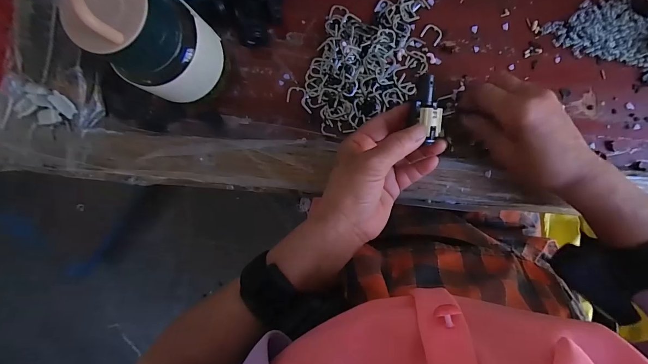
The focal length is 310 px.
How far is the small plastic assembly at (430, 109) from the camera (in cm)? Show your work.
Edge pixels: (425, 74), (433, 143)
True size: about 5.4 cm
Size in the image = sqrt((433 - 425)^2 + (143 - 74)^2) = 69 px
Depth = focal length * true size / size in the image = 310 * 5.4 / 69 = 24.3 cm
